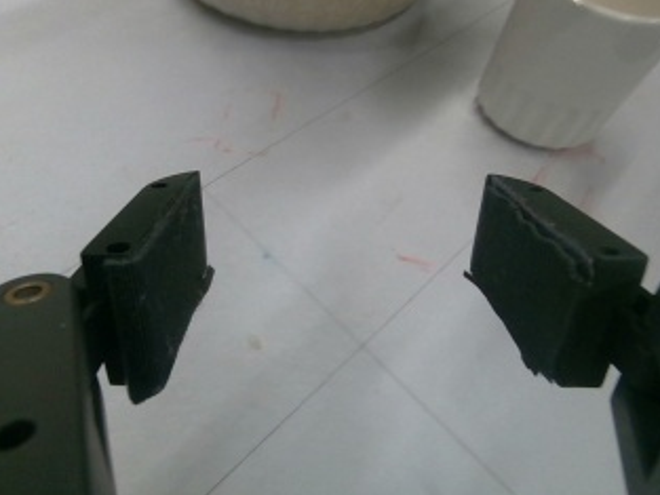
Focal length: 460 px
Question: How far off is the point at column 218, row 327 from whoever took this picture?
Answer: 6.2 inches

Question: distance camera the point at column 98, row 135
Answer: 7.8 inches

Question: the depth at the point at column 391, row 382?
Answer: 6.1 inches

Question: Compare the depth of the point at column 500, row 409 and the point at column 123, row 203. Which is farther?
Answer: the point at column 123, row 203

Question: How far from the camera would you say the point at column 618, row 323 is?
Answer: 3.2 inches

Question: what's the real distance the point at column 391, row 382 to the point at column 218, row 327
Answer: 2.4 inches

